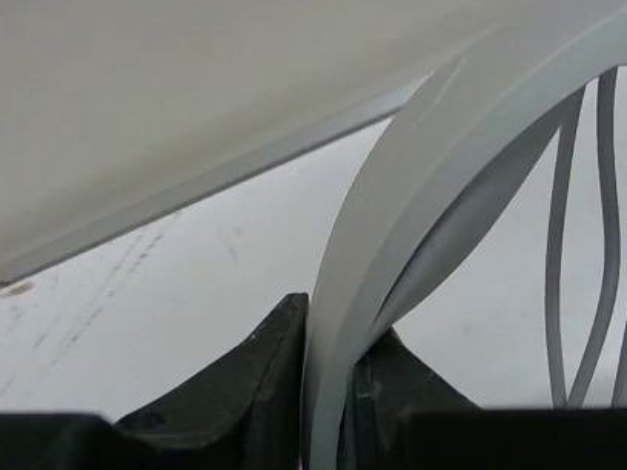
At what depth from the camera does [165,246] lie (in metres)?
0.579

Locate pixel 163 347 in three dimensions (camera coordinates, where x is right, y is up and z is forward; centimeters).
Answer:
(-13.1, -10.0, 53.9)

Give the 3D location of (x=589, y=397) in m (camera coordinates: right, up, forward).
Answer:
(0.186, -0.109, 0.388)

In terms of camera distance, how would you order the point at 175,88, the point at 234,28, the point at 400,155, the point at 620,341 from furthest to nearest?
the point at 175,88 > the point at 234,28 > the point at 620,341 > the point at 400,155

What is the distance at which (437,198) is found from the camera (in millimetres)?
91

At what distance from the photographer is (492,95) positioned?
3.48 inches

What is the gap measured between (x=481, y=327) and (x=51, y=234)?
45.5 centimetres

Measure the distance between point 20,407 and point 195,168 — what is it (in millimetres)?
277

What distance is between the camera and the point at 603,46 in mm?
86

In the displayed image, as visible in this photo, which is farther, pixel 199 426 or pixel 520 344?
pixel 520 344

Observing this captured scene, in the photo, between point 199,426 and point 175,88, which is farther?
point 175,88

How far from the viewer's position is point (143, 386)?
53.3cm

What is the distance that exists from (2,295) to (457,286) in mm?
468

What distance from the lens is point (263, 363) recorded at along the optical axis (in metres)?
0.100

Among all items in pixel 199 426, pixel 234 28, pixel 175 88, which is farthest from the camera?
pixel 175 88

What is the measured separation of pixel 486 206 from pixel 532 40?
2.9 cm

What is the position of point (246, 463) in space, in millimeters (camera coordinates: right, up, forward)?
(-7, -25, 65)

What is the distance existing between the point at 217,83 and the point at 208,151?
3.57 inches

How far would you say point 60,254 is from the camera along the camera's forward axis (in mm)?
635

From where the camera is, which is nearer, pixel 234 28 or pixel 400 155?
pixel 400 155

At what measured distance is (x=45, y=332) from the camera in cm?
59.9

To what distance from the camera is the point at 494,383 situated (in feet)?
1.371
